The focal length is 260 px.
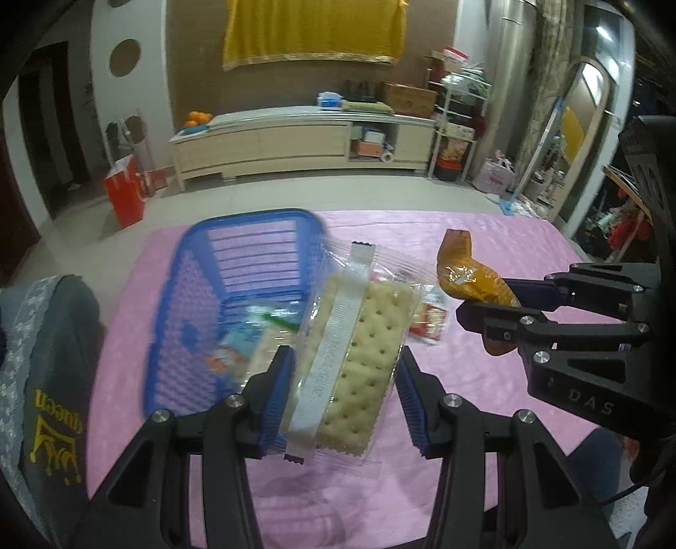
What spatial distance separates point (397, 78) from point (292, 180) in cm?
106.9

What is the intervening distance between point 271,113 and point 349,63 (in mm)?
650

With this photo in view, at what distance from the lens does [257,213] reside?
11.67 inches

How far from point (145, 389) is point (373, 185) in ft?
5.050

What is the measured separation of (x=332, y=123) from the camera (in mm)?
1302

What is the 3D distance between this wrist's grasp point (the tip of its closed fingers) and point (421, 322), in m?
0.236

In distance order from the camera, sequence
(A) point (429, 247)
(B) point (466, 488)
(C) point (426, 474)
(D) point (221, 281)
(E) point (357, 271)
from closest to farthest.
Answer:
(B) point (466, 488) < (E) point (357, 271) < (C) point (426, 474) < (D) point (221, 281) < (A) point (429, 247)

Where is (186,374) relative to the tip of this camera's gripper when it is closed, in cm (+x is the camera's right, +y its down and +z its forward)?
(-15.7, 5.8, 8.7)

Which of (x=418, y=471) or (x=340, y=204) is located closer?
(x=418, y=471)

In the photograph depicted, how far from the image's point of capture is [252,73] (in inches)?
47.13

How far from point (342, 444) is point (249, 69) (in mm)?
1899

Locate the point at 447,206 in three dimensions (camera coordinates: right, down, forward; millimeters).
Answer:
(637, -462, 1426)

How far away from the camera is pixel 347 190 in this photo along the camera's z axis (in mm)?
1428

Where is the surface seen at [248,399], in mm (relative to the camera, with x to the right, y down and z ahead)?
(-30, 38, 74)

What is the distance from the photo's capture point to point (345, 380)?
0.095 metres

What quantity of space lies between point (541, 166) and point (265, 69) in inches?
96.33

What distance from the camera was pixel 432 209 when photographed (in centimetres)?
138.6

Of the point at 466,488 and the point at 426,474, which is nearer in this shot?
the point at 466,488

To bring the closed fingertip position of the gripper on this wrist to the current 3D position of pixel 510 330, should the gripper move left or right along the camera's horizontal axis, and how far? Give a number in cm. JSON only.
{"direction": "right", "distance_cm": 7.9}

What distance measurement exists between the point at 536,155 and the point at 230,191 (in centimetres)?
214.4

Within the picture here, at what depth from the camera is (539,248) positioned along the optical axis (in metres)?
0.512

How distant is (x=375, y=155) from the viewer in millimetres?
1519

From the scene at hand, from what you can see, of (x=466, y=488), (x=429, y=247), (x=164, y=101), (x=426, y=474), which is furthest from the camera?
(x=164, y=101)

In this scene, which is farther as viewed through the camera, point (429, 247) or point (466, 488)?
point (429, 247)

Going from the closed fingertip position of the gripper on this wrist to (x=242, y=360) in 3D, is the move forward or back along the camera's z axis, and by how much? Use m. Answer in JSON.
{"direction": "forward", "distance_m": 0.118}

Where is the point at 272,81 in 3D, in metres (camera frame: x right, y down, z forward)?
(-0.452, -1.326, 1.278)

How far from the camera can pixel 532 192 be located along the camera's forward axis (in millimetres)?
1686
